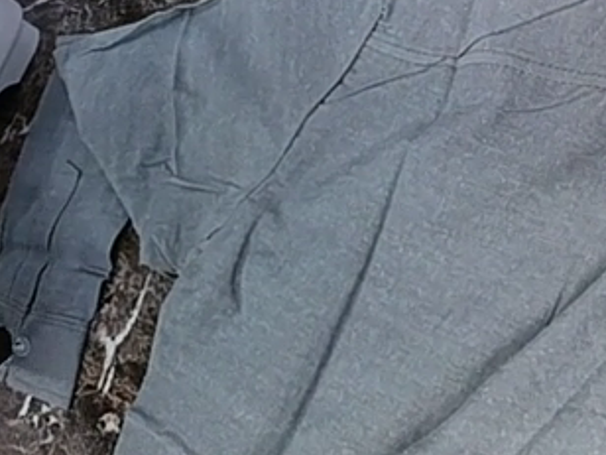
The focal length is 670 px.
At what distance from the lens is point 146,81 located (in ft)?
1.27

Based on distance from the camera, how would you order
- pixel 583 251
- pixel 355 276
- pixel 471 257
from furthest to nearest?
1. pixel 355 276
2. pixel 471 257
3. pixel 583 251

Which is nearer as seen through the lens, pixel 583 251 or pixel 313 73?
pixel 583 251

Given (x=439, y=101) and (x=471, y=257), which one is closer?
(x=471, y=257)

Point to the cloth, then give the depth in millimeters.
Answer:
(508,192), 259 millimeters

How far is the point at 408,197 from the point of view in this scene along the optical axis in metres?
0.28

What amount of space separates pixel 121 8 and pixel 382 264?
28.1cm

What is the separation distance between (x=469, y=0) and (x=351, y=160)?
9.2 cm

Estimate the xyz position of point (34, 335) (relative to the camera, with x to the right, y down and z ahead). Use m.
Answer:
(-0.163, 0.069, 0.387)

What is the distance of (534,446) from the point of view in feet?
0.72

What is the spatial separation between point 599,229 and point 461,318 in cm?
6.3

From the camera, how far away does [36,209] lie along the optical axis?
0.42 metres

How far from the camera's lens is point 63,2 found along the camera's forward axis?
48.3cm

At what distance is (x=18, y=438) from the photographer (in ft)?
1.22

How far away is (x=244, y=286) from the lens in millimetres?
311

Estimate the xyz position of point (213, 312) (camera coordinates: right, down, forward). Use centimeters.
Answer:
(-4.2, 4.0, 31.3)

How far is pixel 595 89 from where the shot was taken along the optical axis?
248 mm

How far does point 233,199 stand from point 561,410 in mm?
186
